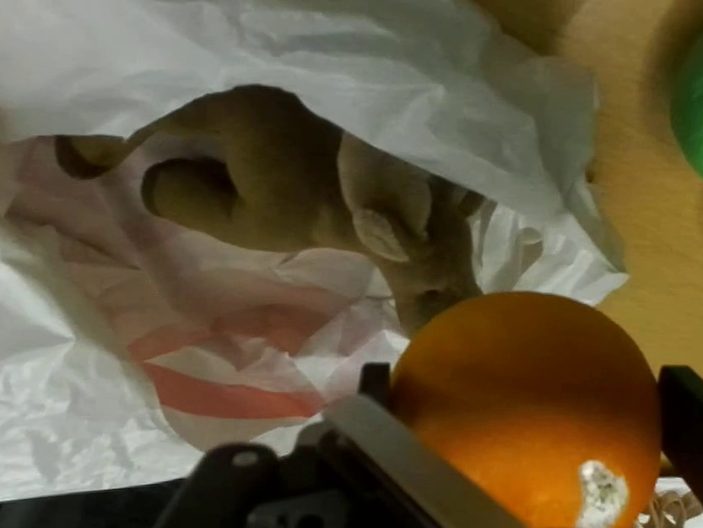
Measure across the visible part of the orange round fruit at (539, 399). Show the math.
True size ≈ 6.4 cm
Opposite edges: (436, 318), (653, 489)
Size in pixels = sqrt((653 - 436)^2 + (489 - 318)^2) = 276 px
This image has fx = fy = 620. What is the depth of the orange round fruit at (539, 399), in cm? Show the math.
Depth = focal length * true size / size in pixels = 620 * 6.4 / 276 = 14.4 cm
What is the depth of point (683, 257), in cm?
37.5
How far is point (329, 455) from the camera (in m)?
0.116
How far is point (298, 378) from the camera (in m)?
0.353
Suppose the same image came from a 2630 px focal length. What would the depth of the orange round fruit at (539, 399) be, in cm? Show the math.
Depth = focal length * true size / size in pixels = 2630 * 6.4 / 276 = 61.0 cm
